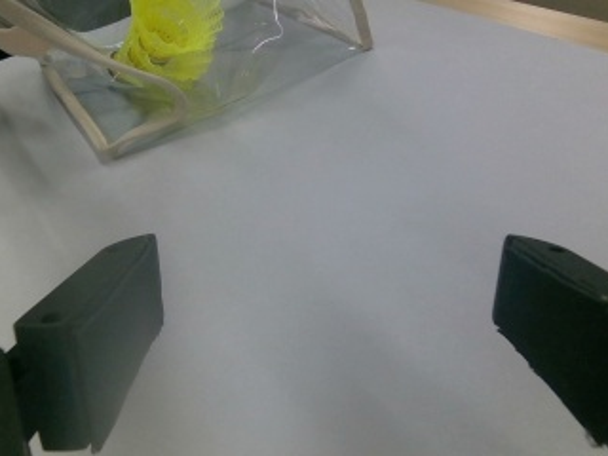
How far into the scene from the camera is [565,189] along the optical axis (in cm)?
23.1

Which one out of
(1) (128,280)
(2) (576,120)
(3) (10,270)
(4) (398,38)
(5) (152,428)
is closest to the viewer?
(1) (128,280)

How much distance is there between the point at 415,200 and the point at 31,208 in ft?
0.802

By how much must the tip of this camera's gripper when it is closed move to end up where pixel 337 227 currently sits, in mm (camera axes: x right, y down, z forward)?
(13, -7, 117)

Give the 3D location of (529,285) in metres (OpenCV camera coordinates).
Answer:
(0.046, 0.012, 0.086)

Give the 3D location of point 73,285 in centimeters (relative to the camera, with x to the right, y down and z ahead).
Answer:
(-4.2, 1.0, 7.3)

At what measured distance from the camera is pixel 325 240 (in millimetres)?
223

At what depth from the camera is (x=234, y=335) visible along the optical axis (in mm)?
190

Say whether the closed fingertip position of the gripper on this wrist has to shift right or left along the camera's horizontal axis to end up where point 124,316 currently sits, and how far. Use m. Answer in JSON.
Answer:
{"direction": "left", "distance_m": 0.039}

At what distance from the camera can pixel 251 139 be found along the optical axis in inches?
11.47

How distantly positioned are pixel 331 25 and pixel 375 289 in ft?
0.972

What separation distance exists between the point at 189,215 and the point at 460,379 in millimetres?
168

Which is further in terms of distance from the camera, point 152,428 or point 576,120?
point 576,120

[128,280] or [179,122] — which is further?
[179,122]

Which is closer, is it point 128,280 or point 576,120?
point 128,280

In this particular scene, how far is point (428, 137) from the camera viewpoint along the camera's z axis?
273 millimetres

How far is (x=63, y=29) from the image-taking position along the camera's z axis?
0.670 feet

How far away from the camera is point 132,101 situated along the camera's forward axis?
340mm

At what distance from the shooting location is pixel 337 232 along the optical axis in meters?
0.226

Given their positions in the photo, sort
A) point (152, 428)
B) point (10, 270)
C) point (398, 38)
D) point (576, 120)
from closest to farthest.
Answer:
1. point (152, 428)
2. point (10, 270)
3. point (576, 120)
4. point (398, 38)

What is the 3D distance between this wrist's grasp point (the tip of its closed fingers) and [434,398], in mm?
90

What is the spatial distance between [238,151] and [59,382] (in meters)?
0.236

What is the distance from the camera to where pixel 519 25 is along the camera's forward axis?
416 millimetres

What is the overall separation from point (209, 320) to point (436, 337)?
0.103m

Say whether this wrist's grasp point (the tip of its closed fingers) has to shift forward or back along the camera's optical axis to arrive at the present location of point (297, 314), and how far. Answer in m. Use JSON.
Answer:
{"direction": "forward", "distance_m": 0.081}

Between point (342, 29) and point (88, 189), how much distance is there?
0.875 ft

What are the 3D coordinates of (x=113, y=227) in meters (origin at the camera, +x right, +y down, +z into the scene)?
(-0.116, -0.001, 0.246)
